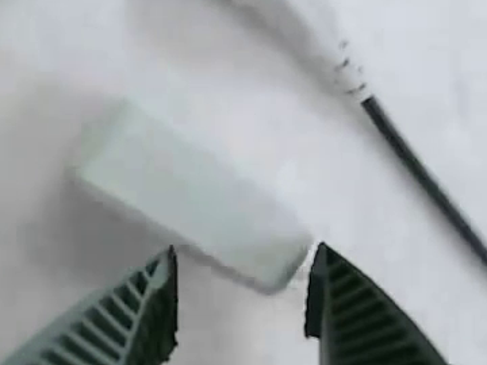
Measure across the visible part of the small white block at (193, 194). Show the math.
True size ≈ 5.6 cm
Endpoints: (88, 133), (303, 259)
Size in pixels = sqrt((303 - 88)^2 + (259 - 133)^2) = 249 px
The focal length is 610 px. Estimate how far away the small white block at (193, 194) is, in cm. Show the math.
Depth = focal length * true size / size in pixels = 610 * 5.6 / 249 = 13.7 cm
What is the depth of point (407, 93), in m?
0.15
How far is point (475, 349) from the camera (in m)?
0.16
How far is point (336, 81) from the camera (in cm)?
14.4
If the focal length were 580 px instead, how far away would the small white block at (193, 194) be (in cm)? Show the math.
Depth = focal length * true size / size in pixels = 580 * 5.6 / 249 = 13.0 cm
